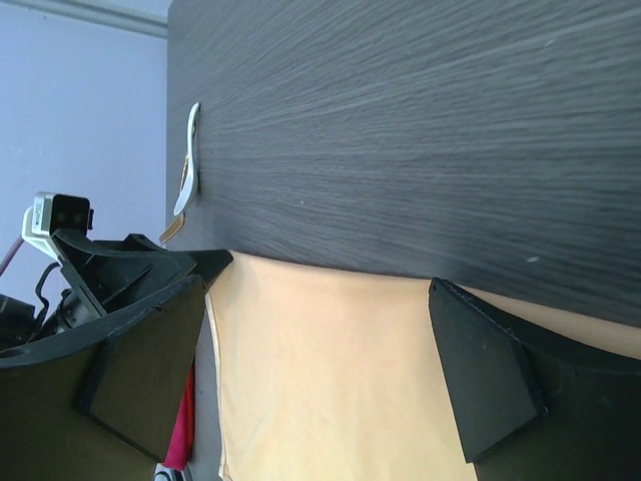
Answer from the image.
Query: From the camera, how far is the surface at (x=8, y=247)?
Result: approx. 64.8 cm
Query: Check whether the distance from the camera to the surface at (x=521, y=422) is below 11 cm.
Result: yes
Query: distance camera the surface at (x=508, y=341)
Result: approx. 8.7 cm
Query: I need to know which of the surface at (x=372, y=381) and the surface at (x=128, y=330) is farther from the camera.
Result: the surface at (x=372, y=381)
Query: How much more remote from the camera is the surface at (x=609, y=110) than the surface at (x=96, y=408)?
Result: approx. 2.2 cm
